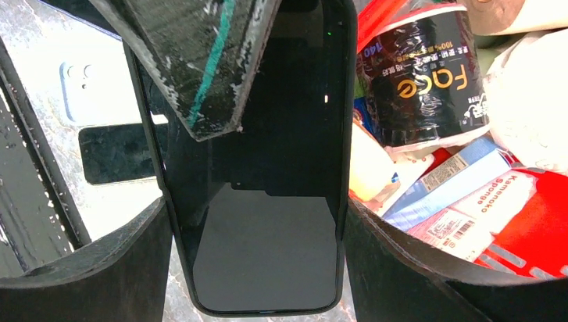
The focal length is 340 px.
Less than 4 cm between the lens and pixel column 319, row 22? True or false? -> False
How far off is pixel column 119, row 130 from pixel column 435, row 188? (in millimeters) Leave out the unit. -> 379
